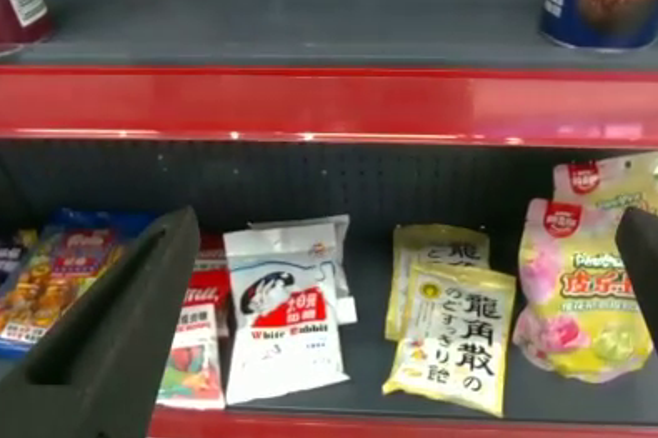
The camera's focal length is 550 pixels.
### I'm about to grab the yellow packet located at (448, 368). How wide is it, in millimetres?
118 mm

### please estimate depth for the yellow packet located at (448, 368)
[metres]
0.622 m

